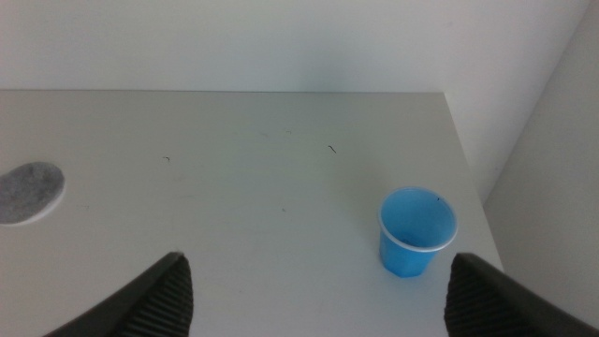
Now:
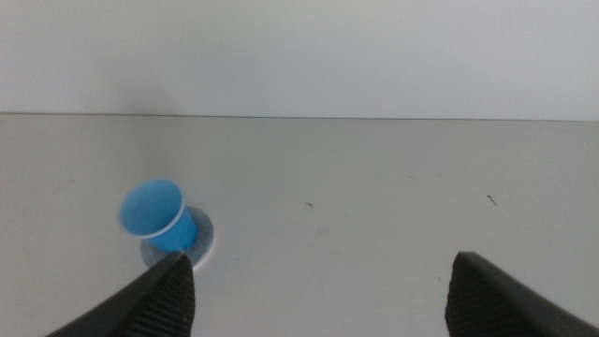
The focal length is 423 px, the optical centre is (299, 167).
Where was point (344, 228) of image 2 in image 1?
[200, 176]
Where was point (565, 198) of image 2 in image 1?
[392, 146]
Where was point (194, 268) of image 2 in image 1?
[37, 214]
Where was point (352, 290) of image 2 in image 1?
[200, 225]
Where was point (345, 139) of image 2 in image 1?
[209, 104]
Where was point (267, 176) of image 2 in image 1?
[127, 135]
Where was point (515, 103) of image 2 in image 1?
[354, 73]
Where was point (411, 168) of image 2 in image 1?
[266, 127]
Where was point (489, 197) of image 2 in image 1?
[331, 147]
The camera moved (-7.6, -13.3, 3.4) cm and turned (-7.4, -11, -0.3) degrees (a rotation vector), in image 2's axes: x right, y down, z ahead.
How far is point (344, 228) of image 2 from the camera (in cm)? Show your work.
Match in image 1: (200, 176)
Lens distortion: small
Corrected for the turn = (200, 176) rotated by (7.4, 11, 0.3) degrees = (283, 121)
Disparity in y = 121 − 228 = -107 px
Pixels from centre = 121 − 167 = -46 px
Depth = (focal length × move down − pixels from centre × move ahead) ÷ disparity = (423 × (-13.3) − (-46) × 3.4) ÷ (-107) = (-5625.9 − (-156.4)) ÷ (-107) = -5469.5 ÷ (-107) = 51.1 cm
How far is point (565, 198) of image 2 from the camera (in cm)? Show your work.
Match in image 1: (392, 146)
Lens distortion: small
Corrected for the turn = (392, 146) rotated by (7.4, 11, 0.3) degrees = (485, 88)
Disparity in y = 88 − 198 = -110 px
Pixels from centre = 88 − 167 = -79 px
Depth = (focal length × move down − pixels from centre × move ahead) ÷ disparity = (423 × (-13.3) − (-79) × 3.4) ÷ (-110) = (-5625.9 − (-268.6)) ÷ (-110) = -5357.3 ÷ (-110) = 48.7 cm
